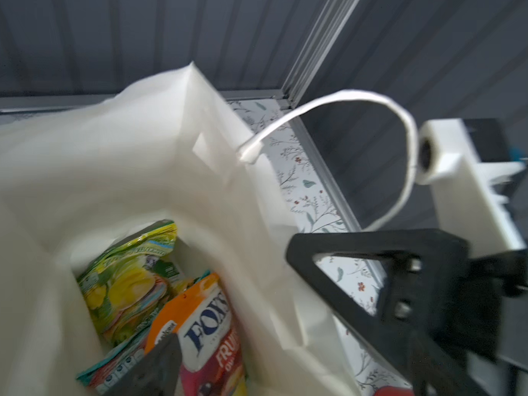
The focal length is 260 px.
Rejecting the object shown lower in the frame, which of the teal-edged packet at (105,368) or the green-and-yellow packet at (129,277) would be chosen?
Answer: the green-and-yellow packet
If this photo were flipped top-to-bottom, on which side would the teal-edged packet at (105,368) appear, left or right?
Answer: left
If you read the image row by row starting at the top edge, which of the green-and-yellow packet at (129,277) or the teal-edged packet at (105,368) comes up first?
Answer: the green-and-yellow packet
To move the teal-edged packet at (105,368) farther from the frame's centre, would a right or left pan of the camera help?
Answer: right
